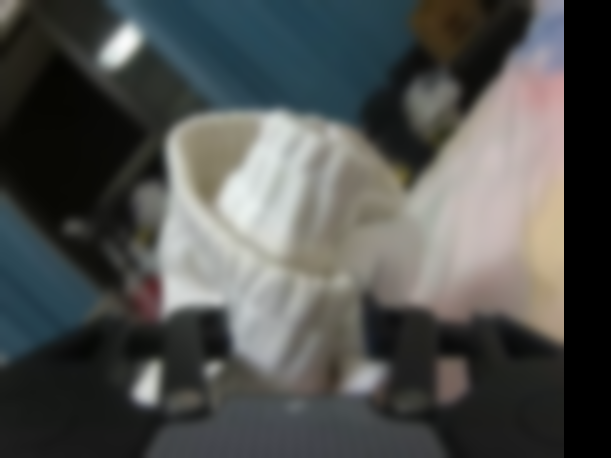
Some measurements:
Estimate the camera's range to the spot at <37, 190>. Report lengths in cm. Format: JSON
{"result_cm": 198}
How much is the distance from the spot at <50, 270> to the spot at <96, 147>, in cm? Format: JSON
{"result_cm": 72}
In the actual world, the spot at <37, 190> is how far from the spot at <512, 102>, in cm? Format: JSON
{"result_cm": 234}
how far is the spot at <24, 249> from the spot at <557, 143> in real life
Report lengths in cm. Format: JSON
{"result_cm": 221}
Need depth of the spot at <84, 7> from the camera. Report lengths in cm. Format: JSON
{"result_cm": 167}
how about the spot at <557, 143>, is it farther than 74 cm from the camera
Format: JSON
{"result": false}
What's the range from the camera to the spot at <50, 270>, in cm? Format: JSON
{"result_cm": 179}
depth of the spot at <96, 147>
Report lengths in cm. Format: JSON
{"result_cm": 195}
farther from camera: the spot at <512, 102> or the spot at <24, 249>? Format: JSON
{"result": "spot at <24, 249>"}
